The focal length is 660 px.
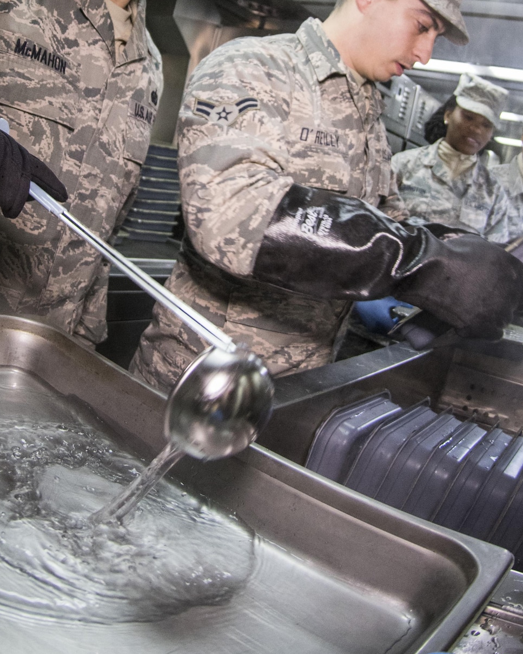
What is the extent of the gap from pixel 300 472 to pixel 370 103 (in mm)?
1285

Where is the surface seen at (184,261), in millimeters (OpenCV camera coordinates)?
(-203, -174, 1747)

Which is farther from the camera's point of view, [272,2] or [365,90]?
[272,2]

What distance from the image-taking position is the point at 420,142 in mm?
5346

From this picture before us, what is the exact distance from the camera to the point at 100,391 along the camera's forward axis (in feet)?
3.39

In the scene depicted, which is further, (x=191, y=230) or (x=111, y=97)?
(x=111, y=97)

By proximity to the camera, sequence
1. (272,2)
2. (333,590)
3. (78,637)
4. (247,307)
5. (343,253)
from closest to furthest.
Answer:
(78,637), (333,590), (343,253), (247,307), (272,2)

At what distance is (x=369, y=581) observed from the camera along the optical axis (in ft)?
2.51

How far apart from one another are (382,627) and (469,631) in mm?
118

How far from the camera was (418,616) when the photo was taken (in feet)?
2.36

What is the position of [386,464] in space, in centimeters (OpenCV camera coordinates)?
(22, 24, 116)

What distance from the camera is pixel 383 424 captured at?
4.17ft

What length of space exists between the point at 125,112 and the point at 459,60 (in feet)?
10.1

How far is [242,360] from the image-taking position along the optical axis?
2.64ft

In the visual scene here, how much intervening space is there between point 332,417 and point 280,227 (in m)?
0.37

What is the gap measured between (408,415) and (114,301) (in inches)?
69.6

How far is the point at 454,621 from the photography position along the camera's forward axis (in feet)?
1.99

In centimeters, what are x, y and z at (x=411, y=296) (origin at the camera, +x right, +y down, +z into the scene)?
(30, -6, 133)

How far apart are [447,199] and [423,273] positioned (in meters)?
3.39

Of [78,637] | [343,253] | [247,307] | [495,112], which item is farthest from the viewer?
[495,112]

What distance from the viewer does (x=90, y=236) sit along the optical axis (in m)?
0.99

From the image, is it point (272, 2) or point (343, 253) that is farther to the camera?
point (272, 2)

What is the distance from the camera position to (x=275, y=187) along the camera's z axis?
126 centimetres
